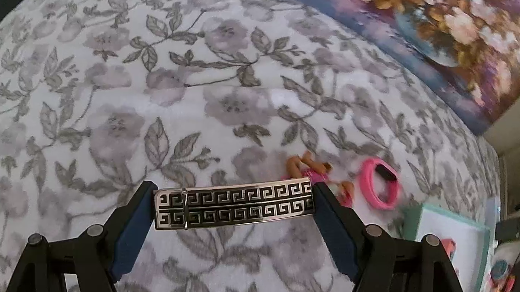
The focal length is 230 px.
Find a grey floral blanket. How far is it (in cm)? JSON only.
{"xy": [166, 77], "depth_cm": 25.0}
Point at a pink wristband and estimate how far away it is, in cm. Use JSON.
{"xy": [380, 183], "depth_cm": 22.3}
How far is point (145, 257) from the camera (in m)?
0.167
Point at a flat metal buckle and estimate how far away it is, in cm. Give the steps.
Pixel: (233, 205)
Edge pixels: (232, 185), (235, 225)
Apparent size = √((235 - 232)² + (225 - 185)²) = 40 px
Real size ≈ 2.0 cm
Distance = focal length · real size / apparent size = 230 · 2.0 / 40 = 11.5 cm
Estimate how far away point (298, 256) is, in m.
0.183
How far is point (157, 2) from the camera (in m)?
0.311
